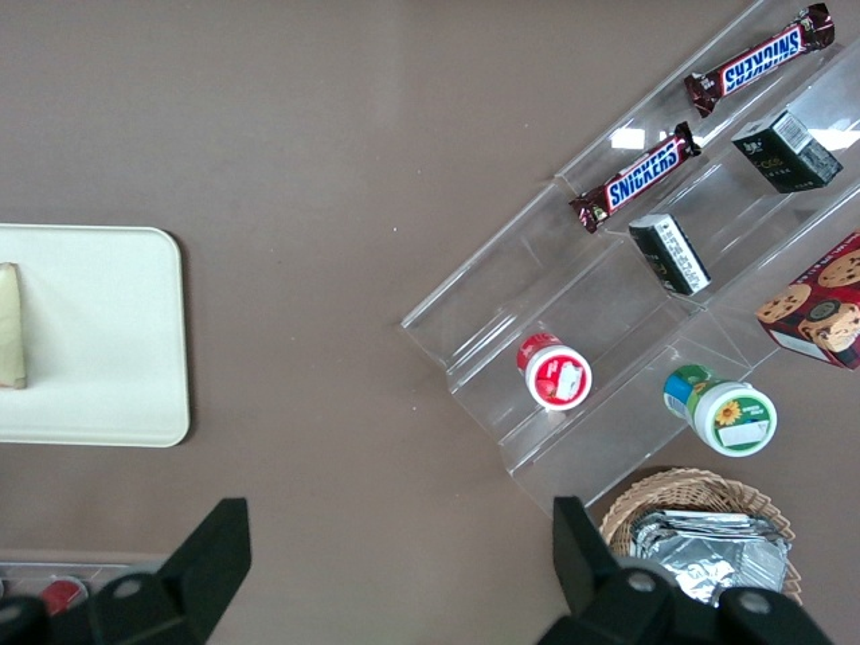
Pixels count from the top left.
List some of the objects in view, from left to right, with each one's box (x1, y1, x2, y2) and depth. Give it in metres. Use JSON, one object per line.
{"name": "clear plastic display rack", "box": [402, 0, 860, 512], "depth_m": 0.598}
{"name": "red can", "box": [517, 332, 593, 411], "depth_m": 0.411}
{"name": "chocolate bar", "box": [570, 122, 701, 232], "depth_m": 0.513}
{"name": "wicker basket", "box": [601, 469, 801, 605], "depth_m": 0.618}
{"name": "black small box", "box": [629, 214, 711, 296], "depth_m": 0.434}

